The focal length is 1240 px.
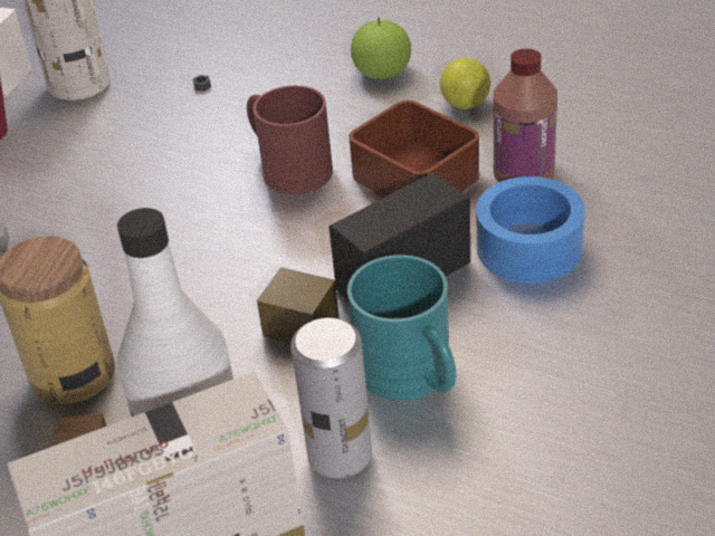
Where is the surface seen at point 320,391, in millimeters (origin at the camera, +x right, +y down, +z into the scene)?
(-28, 92, 927)

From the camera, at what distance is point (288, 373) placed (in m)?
1.091

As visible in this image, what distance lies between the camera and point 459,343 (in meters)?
1.104

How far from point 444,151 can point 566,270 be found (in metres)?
0.224

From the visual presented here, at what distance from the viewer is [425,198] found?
3.729 feet

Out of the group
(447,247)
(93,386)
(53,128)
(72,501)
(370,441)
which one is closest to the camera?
(72,501)

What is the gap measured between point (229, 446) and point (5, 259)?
14.67 inches

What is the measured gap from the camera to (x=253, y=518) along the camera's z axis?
781mm

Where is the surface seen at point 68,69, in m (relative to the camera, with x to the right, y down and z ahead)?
(-0.332, -0.228, 1.423)

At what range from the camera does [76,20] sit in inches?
54.78

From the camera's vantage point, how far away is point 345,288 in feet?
3.766

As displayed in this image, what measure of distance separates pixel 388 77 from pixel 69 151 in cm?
37.0

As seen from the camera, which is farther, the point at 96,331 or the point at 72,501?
the point at 96,331

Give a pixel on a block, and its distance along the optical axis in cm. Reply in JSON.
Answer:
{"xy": [295, 303], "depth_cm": 109.4}

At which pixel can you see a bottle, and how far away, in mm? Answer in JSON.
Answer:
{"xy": [524, 120], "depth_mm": 1211}

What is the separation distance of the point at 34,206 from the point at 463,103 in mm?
475

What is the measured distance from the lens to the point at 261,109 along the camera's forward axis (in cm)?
128.3

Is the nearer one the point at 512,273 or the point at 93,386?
the point at 93,386

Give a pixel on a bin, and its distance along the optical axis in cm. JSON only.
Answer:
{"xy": [413, 147], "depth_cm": 133.1}

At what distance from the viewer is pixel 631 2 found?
5.047ft

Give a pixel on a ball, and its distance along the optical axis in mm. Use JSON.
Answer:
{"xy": [465, 83], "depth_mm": 1345}
